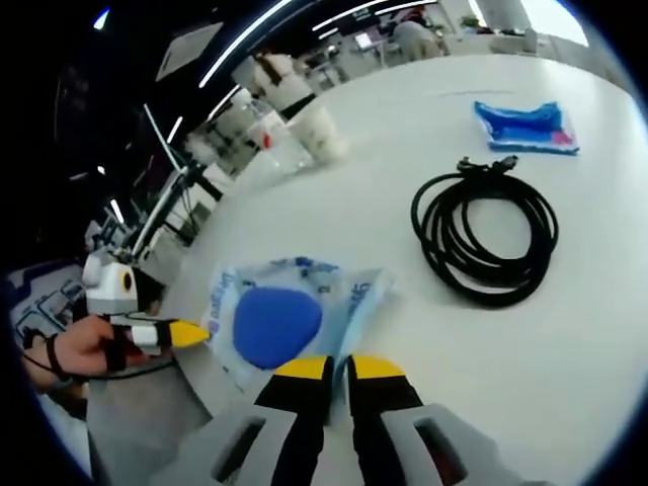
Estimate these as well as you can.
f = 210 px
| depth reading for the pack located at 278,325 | 6.0 inches. |
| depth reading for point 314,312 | 5.7 inches. |
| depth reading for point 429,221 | 6.3 inches. |
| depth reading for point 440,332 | 4.4 inches. |
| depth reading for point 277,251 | 9.5 inches. |
